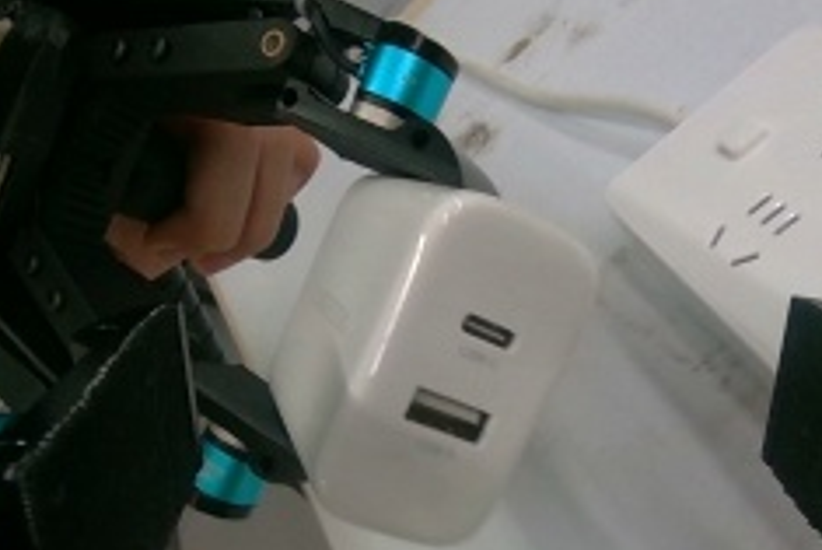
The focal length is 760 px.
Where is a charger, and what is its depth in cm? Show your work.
Pixel: (452, 289)
Opposite edges: (347, 517), (491, 198)
Size in pixels = √((491 - 347)² + (517 - 198)²) = 350 px
Actual size ≈ 4.9 cm
Distance = focal length × actual size / size in pixels = 760 × 4.9 / 350 = 10.6 cm
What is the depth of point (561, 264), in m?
0.102
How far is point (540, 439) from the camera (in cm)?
26.5
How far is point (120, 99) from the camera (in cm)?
16.0
